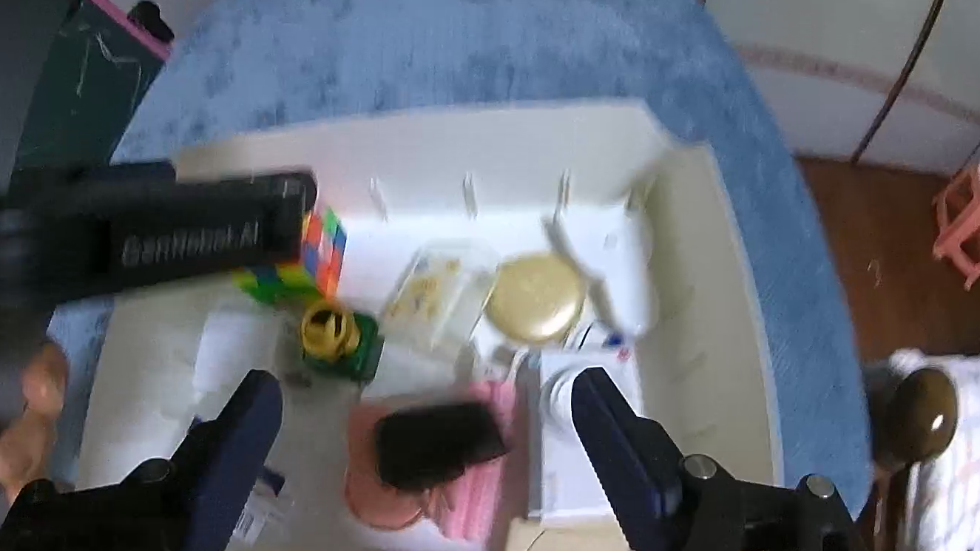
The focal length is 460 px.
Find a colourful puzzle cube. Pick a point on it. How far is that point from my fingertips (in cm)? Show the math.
Where the fingertips would meet: at (432, 378), depth ≈ 12.9 cm
Colourful puzzle cube: at (312, 276), depth ≈ 24.8 cm
Forward = object depth − fingertip depth = 24.8 − 12.9 = 11.9 cm
Right of the fingertips ≈ -6.6 cm
Down from the fingertips ≈ -2.3 cm
Distance = √(forward² + right² + down²) = √(11.9² + (-6.6)² + (-2.3)²) = 13.8 cm
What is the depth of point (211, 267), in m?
0.092
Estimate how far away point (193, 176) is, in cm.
26.4
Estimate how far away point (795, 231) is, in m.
0.243
